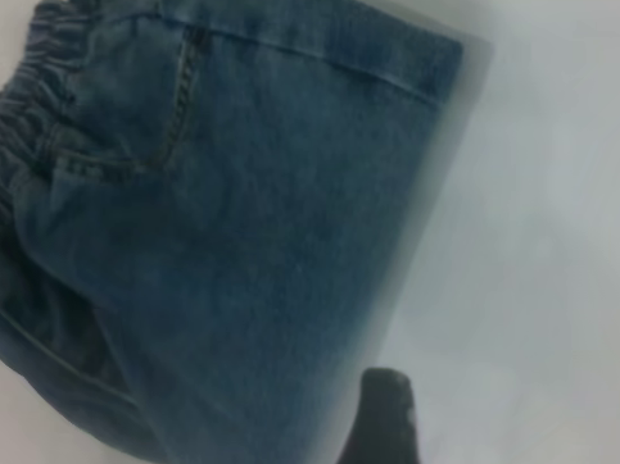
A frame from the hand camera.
The real-world distance between the spot at pixel (x=315, y=360) and the spot at pixel (x=550, y=227) is approximately 9 centimetres.
The spot at pixel (x=569, y=207) sits 23 centimetres from the camera.
Measured point to point, the spot at pixel (x=462, y=113) and the spot at pixel (x=502, y=62) are 2 centimetres apart.
By my estimate, the spot at pixel (x=502, y=62) is 26 centimetres from the camera.
The spot at pixel (x=534, y=112) lies at a distance from the spot at pixel (x=569, y=207) of about 3 centimetres.
